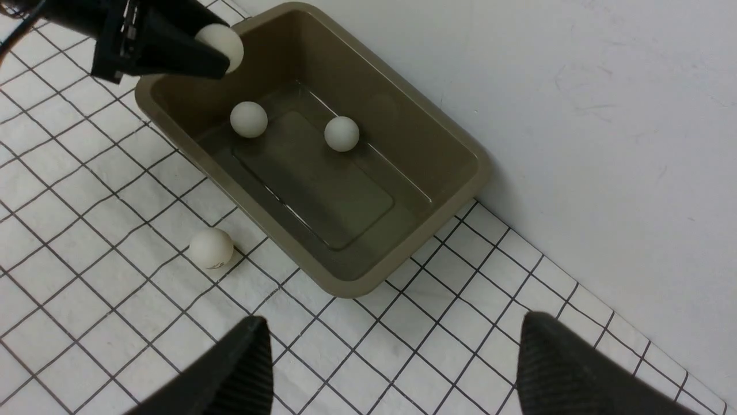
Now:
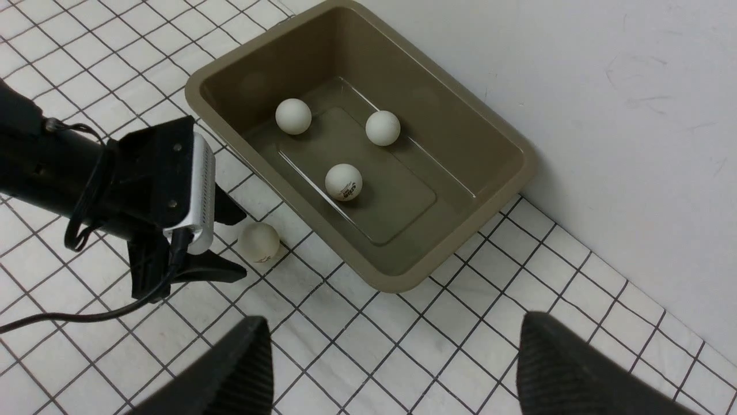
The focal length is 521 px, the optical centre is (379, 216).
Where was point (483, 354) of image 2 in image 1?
[438, 357]
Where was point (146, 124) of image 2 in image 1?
[95, 126]
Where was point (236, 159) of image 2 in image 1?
[189, 163]
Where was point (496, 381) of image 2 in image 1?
[451, 385]
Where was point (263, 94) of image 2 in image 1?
[217, 96]
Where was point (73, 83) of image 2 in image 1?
[17, 82]
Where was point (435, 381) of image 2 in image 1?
[391, 386]
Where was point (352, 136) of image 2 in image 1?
[309, 141]
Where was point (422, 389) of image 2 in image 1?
[378, 394]
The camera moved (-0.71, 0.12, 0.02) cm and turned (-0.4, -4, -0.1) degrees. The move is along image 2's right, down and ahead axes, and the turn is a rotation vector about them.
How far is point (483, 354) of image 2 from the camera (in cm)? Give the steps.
In image 1: (438, 357)
Lens distortion: small
Without the rotation = (438, 357) rotated by (0.4, 4, 0.1) degrees = (475, 355)
Disparity in x = 475 - 483 = -8 px, too small to triangulate
Depth by eye ≈ 51.3 cm
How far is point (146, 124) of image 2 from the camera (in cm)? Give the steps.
In image 1: (95, 126)
Lens distortion: small
Without the rotation = (95, 126) rotated by (0.4, 4, 0.1) degrees = (140, 125)
Disparity in x = 140 - 146 = -6 px, too small to triangulate
Depth by eye ≈ 58.2 cm
